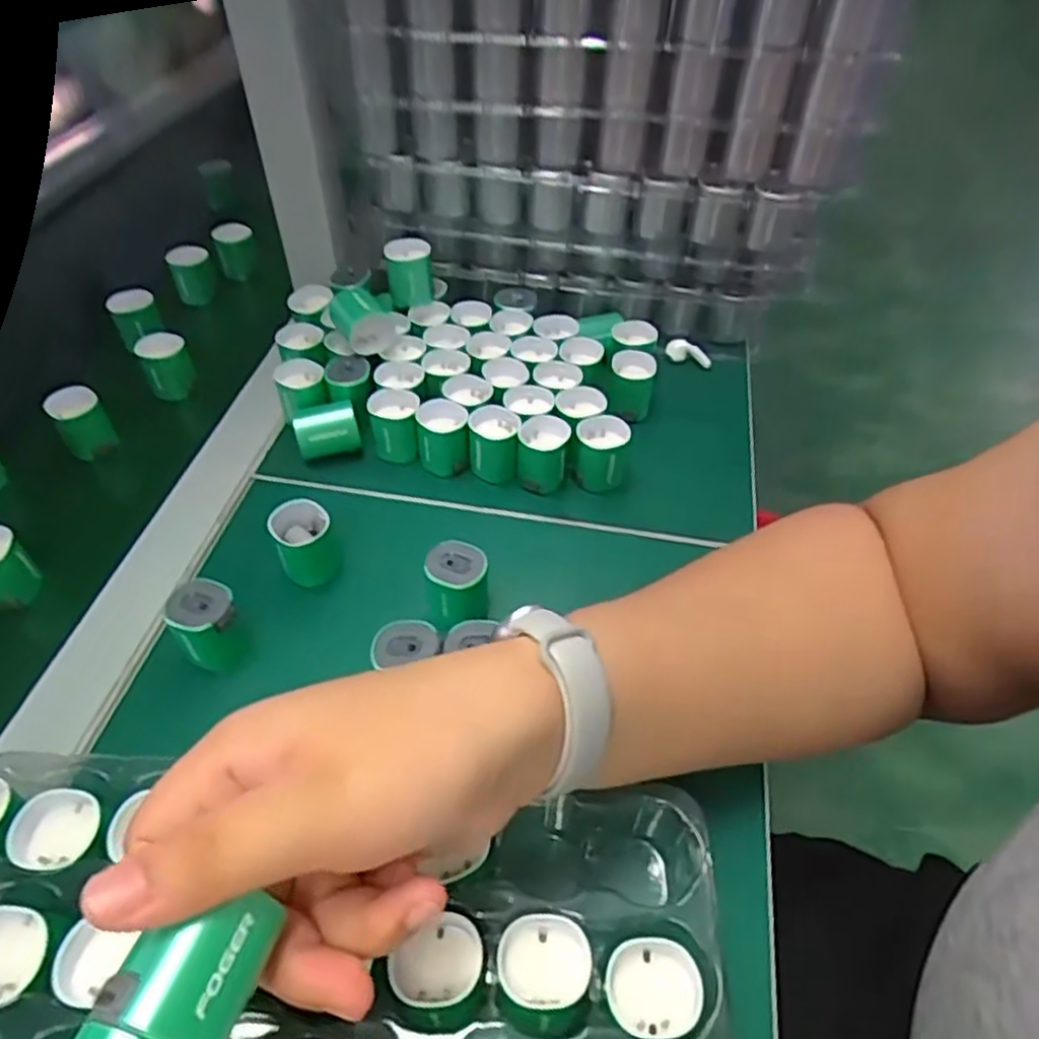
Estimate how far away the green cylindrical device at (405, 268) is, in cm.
49.7
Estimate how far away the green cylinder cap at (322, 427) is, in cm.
44.3
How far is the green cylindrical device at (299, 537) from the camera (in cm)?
38.1
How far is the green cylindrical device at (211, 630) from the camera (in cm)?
34.7
